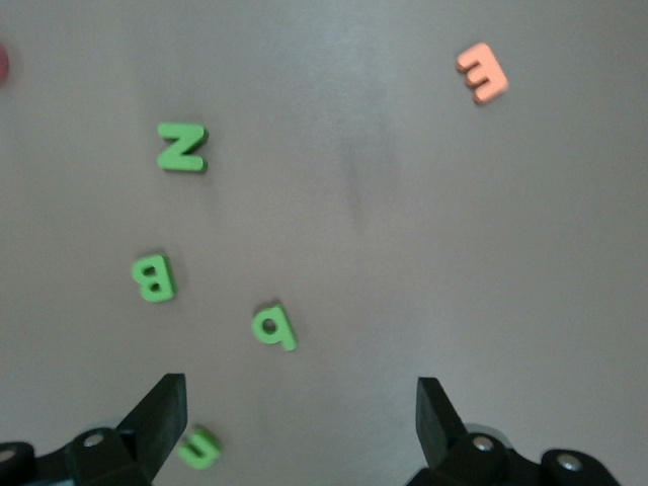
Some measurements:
Q: At which pixel can you see the orange foam-like letter, and how far away, in metres? Don't guess: give 'skip' if it isn't shown.
A: (482, 73), 0.245m
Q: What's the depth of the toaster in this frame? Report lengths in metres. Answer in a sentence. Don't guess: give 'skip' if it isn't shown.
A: skip
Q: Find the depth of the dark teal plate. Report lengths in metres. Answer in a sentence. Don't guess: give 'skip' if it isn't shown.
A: skip
Q: Could you check if the green foam-like letters located at (272, 326) is closer to the camera than 0.44m? (yes/no)
Don't guess: give 'skip' if it isn't shown.
A: yes
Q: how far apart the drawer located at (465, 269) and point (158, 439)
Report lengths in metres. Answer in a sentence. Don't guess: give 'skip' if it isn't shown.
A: skip
